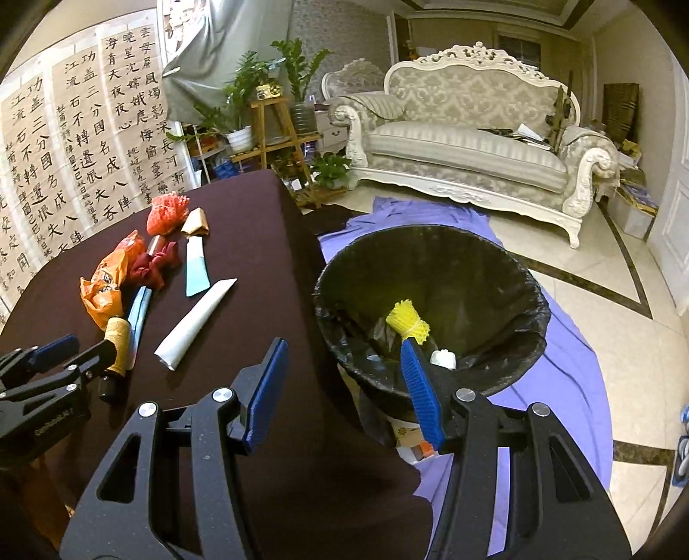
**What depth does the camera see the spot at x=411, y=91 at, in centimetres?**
169.3 cm.

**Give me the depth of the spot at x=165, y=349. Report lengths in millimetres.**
144 mm.

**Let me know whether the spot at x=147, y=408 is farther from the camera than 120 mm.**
No.

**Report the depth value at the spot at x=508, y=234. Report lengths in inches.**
50.4 in.

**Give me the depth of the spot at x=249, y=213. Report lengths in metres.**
0.316 m.

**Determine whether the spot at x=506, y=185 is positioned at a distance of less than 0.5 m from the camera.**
No.

